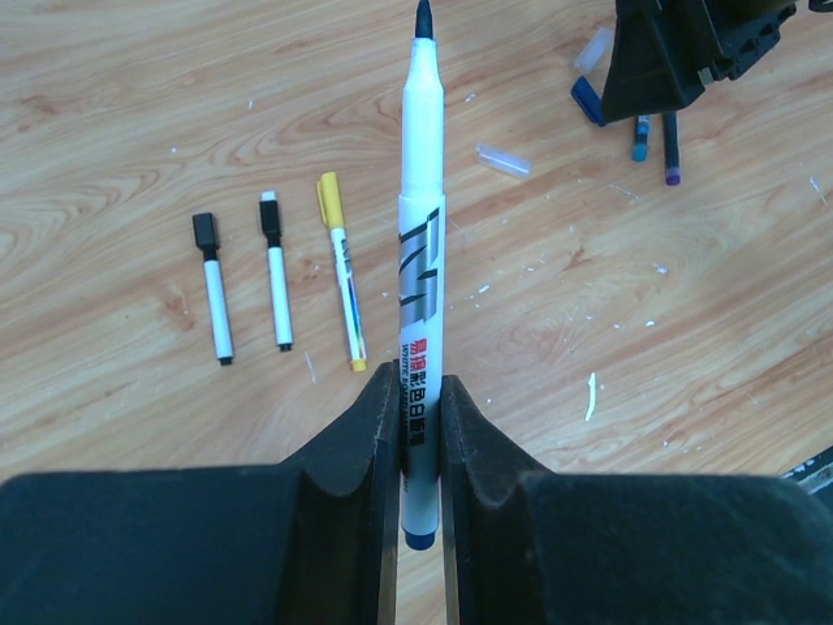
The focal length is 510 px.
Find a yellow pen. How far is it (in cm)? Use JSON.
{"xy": [328, 185], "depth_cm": 35.7}
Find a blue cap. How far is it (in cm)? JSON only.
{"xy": [582, 91], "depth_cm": 39.2}
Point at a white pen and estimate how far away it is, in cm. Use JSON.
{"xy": [421, 198], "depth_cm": 10.3}
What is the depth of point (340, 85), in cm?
38.3
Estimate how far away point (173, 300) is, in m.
0.342
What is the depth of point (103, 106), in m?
0.362
